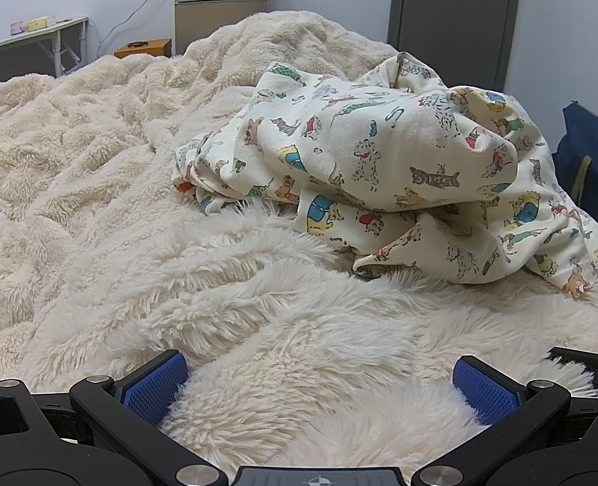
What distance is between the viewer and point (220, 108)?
20.00 inches

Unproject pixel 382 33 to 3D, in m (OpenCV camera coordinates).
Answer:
(0.432, -1.135, 1.978)

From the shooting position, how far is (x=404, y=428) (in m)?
0.12

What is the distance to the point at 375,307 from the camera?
0.17 metres

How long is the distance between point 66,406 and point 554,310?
220 mm

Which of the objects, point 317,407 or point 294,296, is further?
point 294,296

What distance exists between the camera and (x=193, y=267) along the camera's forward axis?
0.18 metres

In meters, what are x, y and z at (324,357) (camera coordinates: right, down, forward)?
(0.009, 0.040, 0.141)

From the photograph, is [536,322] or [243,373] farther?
[536,322]

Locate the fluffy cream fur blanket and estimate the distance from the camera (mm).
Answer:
[60, 178], 527 mm

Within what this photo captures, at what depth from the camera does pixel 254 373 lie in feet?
0.45

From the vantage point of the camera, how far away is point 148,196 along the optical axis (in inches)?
13.71

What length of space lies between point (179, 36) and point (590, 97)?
6.263 feet

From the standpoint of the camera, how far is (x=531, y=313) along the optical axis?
184 mm

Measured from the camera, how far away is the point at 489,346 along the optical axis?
158mm

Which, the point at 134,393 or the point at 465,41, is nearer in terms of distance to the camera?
the point at 134,393

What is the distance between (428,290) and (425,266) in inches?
0.50

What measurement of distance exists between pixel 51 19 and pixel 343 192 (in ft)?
6.86
